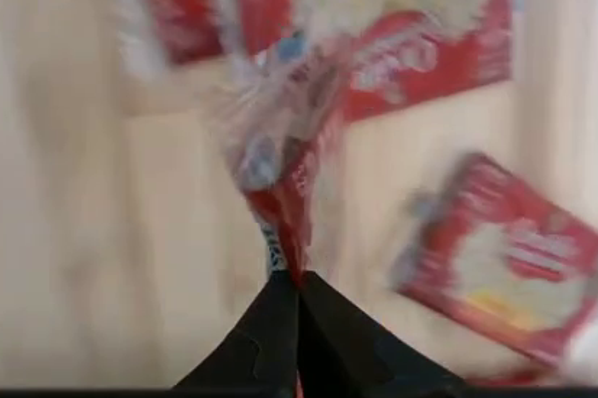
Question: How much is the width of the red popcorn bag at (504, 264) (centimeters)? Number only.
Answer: 10.7

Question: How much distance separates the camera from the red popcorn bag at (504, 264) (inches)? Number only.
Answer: 13.2

